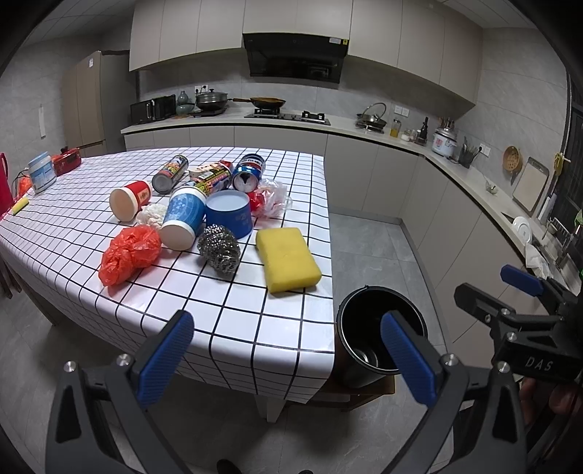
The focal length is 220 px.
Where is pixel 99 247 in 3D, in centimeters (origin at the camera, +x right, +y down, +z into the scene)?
(-33.1, -0.2, 29.7)

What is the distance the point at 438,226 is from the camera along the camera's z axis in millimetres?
1343

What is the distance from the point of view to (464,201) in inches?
41.10

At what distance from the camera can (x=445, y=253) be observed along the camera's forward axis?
1.240 meters

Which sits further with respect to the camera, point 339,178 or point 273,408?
point 339,178

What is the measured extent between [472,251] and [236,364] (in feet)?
4.489

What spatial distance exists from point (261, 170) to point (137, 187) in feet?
0.856

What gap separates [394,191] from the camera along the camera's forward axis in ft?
5.998

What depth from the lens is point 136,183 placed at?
36.9cm

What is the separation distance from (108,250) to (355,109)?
236.3 cm

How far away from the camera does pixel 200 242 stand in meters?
0.279

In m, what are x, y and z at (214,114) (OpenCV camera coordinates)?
(-0.669, -1.272, 1.757)

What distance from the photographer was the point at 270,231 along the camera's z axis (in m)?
0.325

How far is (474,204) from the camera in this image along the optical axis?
3.084 feet

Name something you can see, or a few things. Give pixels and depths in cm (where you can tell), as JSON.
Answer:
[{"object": "steel scourer", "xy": [219, 252], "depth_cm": 26.8}, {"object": "clear bag", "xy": [272, 199]}, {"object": "red plastic bag", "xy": [129, 253], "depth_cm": 24.5}, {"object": "tub", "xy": [42, 177]}, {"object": "red pot", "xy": [67, 160]}, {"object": "yellow sponge", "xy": [288, 259], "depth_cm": 28.7}]

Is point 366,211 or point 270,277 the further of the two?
point 366,211

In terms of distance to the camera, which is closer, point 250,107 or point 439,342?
point 439,342

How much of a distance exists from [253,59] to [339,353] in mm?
2296
